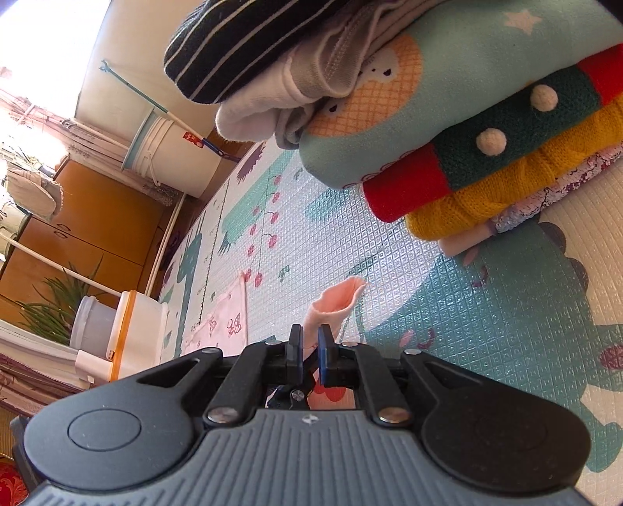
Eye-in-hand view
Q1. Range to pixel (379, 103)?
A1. It's roughly 10.4 cm from the lens.

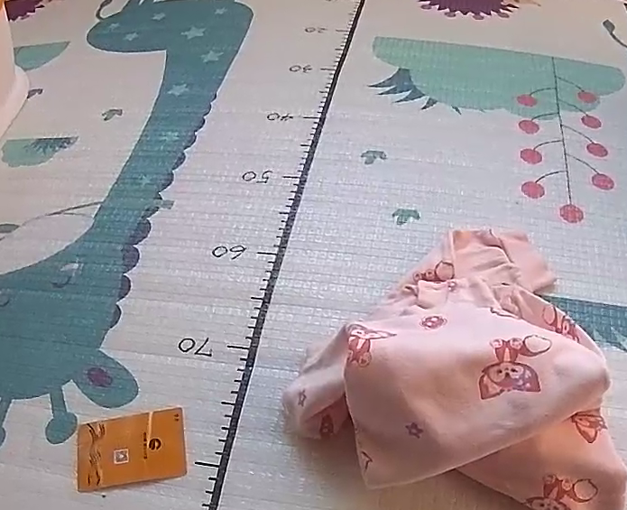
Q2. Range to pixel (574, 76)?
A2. It's roughly 78.2 cm from the lens.

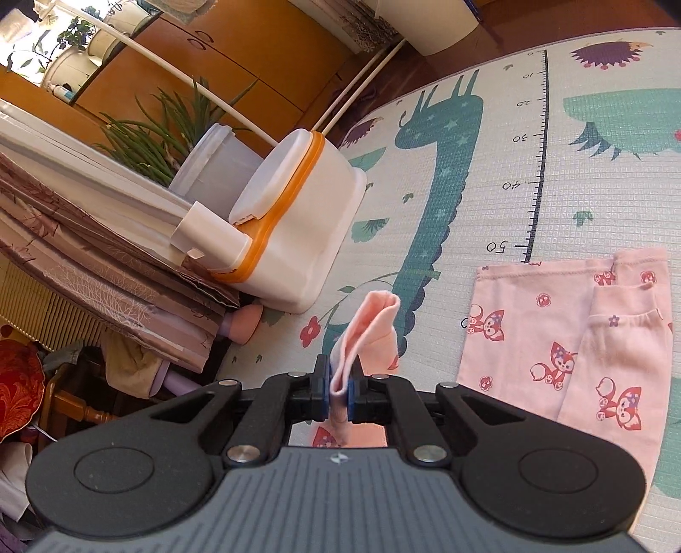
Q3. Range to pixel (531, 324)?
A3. It's roughly 27.8 cm from the lens.

